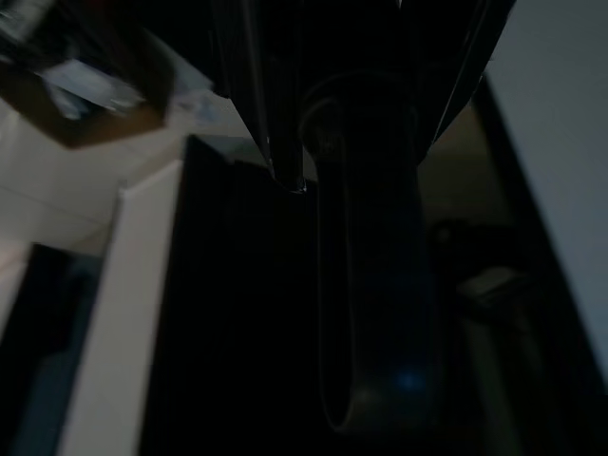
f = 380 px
What distance is pixel (161, 104) from the camera at?
Answer: Approx. 0.879 metres.
farther from camera: pixel (465, 69) or pixel (202, 133)?
Answer: Pixel (202, 133).
What distance is there between pixel (195, 140) and pixel (161, 104)?
Answer: Approx. 0.208 metres.
